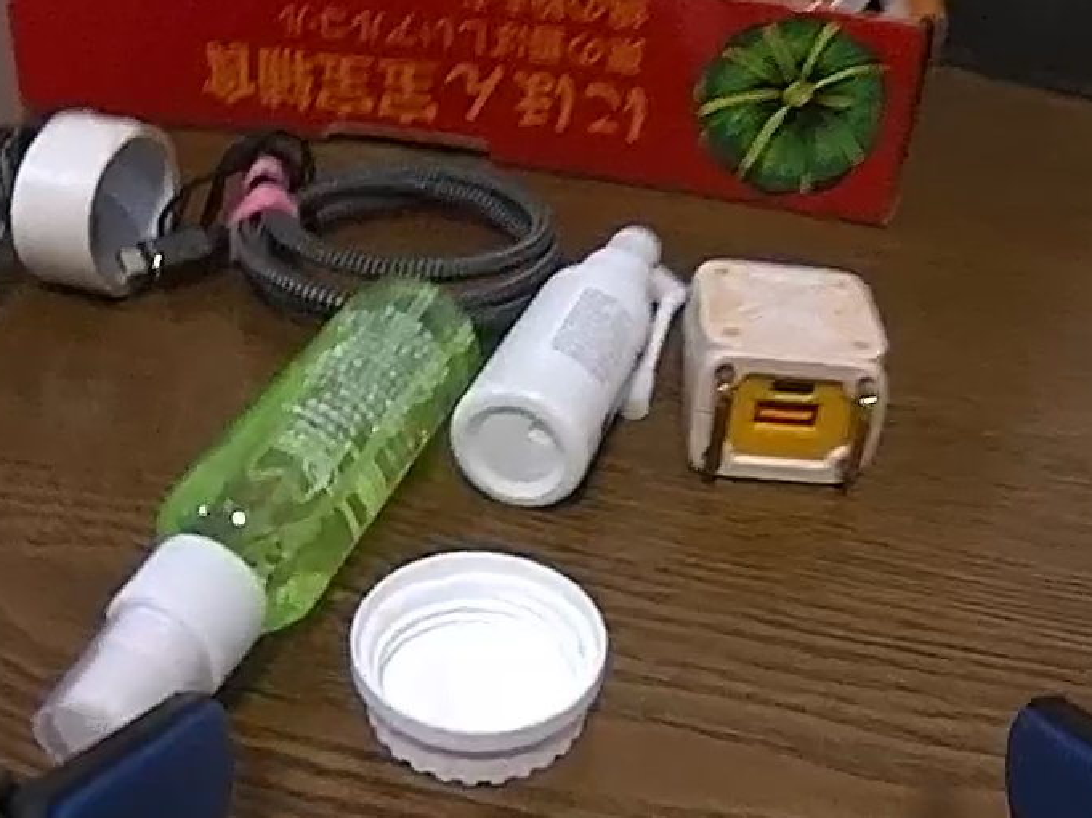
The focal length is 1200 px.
1. Cropping slivers off the image's lower edge, which object is lost sooner, the green bottle at x=326, y=427 or the white cap at x=481, y=664?
the white cap
2. For someone facing the lens head-on, which arm, left or right, would have to reach across their body to touch the green bottle at x=326, y=427?
left
3. To bring the green bottle at x=326, y=427 to the middle of the view, should the image content be dragged right or left?
right
